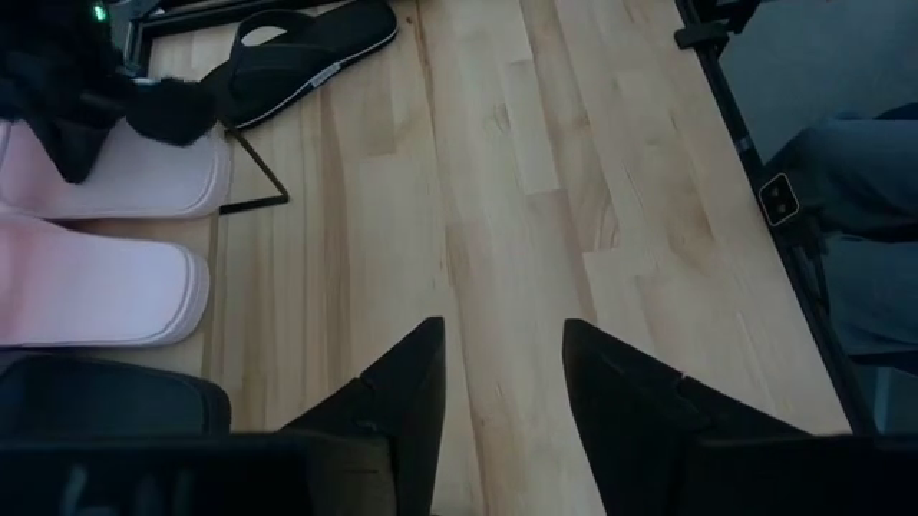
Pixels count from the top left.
If someone slid the pale pink slide at [154, 179] farther out on the gripper's same side, would it move right or left as seen by the camera? Answer: Left
Measuring sideways from the flip-flop at [96, 291], which edge of the frame, right or left, could a ruler reach only in the longest distance? Answer: Right
